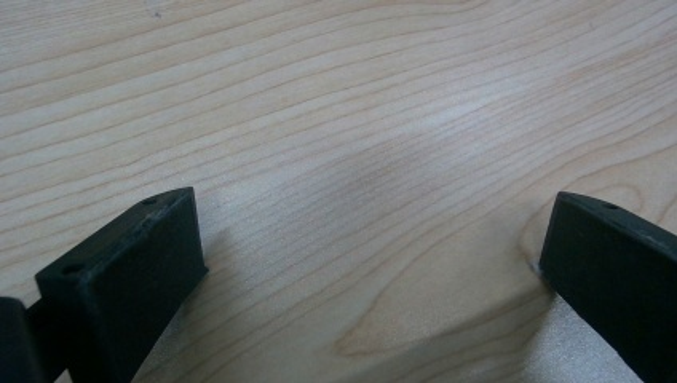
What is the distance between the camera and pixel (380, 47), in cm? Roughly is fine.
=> 13cm
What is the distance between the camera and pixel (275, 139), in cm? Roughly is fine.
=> 11cm
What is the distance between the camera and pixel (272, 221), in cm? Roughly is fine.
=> 10cm
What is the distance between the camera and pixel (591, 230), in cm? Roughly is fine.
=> 7cm
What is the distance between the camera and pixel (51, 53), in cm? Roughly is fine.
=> 13cm
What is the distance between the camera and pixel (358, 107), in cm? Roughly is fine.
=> 12cm
